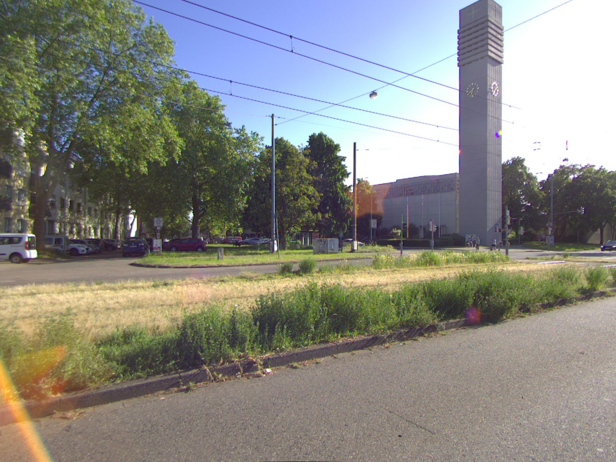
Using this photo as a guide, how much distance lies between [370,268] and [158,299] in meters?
9.35

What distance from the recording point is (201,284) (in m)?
10.3

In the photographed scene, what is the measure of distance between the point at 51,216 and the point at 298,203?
3134cm

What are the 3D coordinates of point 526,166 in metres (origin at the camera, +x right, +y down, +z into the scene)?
(43.56, -12.40, 76.78)

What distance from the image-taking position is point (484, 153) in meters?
63.5

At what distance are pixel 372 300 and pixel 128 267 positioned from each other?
49.6ft

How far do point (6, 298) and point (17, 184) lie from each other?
121 feet

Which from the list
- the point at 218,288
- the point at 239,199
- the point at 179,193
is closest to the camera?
the point at 218,288

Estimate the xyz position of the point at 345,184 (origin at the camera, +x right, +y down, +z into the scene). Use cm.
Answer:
(546, -656, 5528)

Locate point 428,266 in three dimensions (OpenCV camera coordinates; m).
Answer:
(5.22, 1.47, 16.51)

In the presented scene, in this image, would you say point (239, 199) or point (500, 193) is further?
point (500, 193)

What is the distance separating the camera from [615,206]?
6772 centimetres

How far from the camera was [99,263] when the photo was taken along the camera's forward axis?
20853 mm

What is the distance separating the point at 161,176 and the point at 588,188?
76.3 m

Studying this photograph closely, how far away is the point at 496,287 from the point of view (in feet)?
23.8

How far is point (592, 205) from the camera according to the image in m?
70.5

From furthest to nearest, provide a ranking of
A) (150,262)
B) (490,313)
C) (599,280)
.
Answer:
(150,262) > (599,280) > (490,313)

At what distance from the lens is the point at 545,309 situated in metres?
7.79

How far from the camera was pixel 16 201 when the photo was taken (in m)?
36.7

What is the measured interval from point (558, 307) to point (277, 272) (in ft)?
27.8

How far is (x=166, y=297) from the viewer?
26.6ft

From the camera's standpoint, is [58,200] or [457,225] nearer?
[58,200]

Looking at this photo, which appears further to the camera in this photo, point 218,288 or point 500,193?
point 500,193
